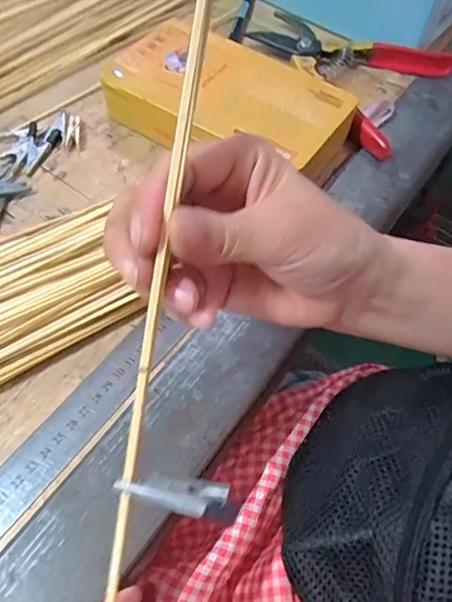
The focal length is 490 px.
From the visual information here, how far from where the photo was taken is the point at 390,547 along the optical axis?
0.257m

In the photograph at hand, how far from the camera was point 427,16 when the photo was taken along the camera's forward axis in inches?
16.86

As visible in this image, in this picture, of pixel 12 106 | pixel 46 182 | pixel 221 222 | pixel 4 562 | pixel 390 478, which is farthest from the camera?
pixel 12 106

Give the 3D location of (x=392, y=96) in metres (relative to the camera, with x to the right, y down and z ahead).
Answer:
(0.152, -0.186, 0.446)

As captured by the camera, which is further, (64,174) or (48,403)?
(64,174)

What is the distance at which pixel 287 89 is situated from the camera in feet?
1.240

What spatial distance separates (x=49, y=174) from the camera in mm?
379

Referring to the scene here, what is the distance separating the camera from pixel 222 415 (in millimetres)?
285

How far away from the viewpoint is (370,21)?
0.466 m

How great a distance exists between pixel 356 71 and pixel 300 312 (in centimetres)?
33.0

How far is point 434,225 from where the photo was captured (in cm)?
114.5

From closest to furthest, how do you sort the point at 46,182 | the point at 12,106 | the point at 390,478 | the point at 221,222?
1. the point at 221,222
2. the point at 390,478
3. the point at 46,182
4. the point at 12,106

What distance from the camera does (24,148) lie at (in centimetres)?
38.2

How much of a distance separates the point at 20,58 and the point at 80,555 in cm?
40.9

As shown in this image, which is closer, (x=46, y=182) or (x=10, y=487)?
(x=10, y=487)

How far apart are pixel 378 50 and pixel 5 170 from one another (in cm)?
34.0

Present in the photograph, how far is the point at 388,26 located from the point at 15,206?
1.229 ft

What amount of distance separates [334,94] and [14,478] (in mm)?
347

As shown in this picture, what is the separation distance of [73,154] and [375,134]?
24.3 centimetres

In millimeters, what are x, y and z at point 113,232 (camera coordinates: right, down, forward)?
(-41, -25, 177)

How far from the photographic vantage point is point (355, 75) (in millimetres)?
455

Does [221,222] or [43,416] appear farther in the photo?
[43,416]

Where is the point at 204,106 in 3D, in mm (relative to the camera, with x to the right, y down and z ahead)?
(-16, -145, 365)
